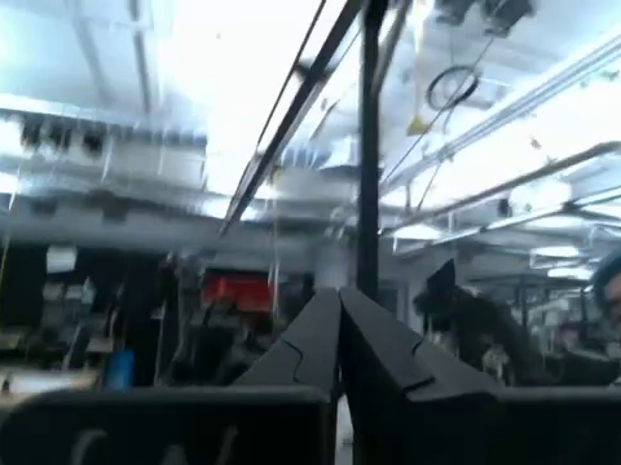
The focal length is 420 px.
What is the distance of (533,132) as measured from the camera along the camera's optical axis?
10.221 ft

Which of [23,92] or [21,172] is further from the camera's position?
[21,172]

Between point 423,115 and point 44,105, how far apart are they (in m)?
2.933

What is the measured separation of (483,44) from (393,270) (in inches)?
98.64

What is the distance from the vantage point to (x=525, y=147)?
10.786ft

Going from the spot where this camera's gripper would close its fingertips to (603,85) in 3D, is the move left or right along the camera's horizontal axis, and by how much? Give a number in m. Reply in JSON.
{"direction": "right", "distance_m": 1.876}

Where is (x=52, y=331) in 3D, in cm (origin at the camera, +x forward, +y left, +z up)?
(287.5, 181.2, -69.5)

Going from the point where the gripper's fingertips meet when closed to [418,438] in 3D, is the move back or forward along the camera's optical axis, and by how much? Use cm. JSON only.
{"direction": "back", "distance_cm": 5.6}

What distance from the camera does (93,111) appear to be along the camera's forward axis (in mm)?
3264

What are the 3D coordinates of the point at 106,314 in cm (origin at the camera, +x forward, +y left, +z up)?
(346.0, 171.1, -69.0)

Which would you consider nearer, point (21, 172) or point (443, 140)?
point (443, 140)

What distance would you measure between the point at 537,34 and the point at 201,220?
3182 mm

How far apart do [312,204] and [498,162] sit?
1732mm

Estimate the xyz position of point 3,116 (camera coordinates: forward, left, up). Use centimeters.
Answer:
(331.2, 248.2, 93.5)

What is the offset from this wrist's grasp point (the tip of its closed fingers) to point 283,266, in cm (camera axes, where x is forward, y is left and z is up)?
(412.1, 27.7, -32.7)

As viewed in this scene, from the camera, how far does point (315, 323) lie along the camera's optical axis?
8.2 centimetres

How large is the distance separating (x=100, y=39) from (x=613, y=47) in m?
3.149

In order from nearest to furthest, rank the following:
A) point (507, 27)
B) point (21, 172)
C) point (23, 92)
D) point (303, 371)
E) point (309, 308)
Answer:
point (303, 371) < point (309, 308) < point (507, 27) < point (23, 92) < point (21, 172)

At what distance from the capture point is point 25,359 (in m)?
2.745

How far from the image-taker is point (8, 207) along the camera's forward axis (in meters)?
3.758

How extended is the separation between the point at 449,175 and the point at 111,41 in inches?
109.58

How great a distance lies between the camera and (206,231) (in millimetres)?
4186

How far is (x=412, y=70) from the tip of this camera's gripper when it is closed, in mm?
3002

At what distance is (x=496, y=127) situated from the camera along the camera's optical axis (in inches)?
122.68

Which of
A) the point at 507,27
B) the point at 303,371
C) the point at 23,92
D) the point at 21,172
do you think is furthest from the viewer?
the point at 21,172

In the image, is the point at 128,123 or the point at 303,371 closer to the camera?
the point at 303,371

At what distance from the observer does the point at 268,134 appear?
332.9 cm
